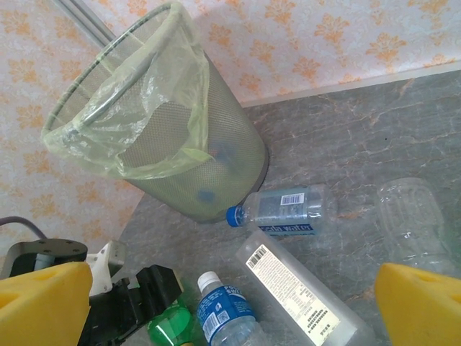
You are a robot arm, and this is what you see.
- Would pulling the green bottle near column 170, row 328 toward the blue-labelled bottle near column 300, row 210 mean dragging it to the right in the image?
- Yes.
- When a scanner sweeps this picture from top to bottom, does it reach the green bottle near column 170, row 328 earlier than the blue-labelled bottle near column 300, row 210?
- No.
- If you numbered the blue-labelled bottle near column 300, row 210 and the green bottle near column 170, row 328 from right to left, which would get number 1: the blue-labelled bottle near column 300, row 210 or the green bottle near column 170, row 328?
- The blue-labelled bottle.
